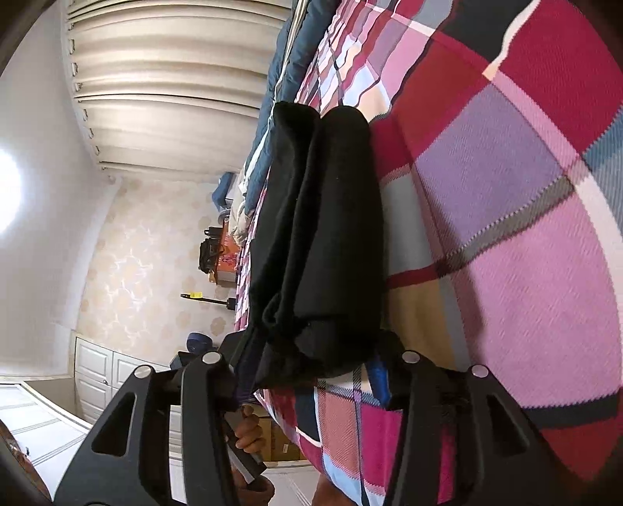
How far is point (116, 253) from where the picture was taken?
1.899 m

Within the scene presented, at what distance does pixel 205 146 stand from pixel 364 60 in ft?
6.450

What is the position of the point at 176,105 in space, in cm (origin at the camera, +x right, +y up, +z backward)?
(-101.2, 107.8, -132.1)

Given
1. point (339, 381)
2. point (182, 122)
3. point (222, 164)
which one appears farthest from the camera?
point (222, 164)

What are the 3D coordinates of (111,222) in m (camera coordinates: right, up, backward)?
(-2.227, 0.317, -1.952)

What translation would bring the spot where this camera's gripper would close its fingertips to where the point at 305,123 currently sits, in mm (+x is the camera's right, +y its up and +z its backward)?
(-5, 117, -7)

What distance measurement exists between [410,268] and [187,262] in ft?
8.015

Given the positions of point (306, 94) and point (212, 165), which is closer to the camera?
point (306, 94)

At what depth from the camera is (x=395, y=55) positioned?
0.136 m

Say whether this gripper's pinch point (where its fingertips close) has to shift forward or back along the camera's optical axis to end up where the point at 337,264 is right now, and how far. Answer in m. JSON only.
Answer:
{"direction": "back", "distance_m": 0.032}

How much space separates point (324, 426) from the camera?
5.83 inches

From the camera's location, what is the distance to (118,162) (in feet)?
5.976

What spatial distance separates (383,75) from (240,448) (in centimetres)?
45.2

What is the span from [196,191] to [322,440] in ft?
8.931

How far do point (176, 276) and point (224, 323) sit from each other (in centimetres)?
66.6

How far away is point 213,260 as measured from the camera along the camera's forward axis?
2.020 metres

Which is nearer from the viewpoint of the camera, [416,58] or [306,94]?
[416,58]

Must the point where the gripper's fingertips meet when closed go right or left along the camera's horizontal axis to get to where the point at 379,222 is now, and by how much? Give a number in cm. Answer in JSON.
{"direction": "right", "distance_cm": 3.1}

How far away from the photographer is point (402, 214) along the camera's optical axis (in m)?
0.115

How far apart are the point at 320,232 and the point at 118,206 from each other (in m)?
2.966

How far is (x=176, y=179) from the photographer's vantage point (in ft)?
7.310

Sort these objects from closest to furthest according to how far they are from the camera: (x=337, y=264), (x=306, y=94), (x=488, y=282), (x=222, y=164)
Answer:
(x=488, y=282) → (x=337, y=264) → (x=306, y=94) → (x=222, y=164)

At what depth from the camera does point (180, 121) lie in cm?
146.7

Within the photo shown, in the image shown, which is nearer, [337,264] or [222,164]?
[337,264]

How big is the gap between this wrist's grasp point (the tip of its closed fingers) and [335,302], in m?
0.041

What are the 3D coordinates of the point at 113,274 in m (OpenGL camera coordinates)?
(-2.050, -0.248, -1.832)

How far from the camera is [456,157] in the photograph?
8.2 cm
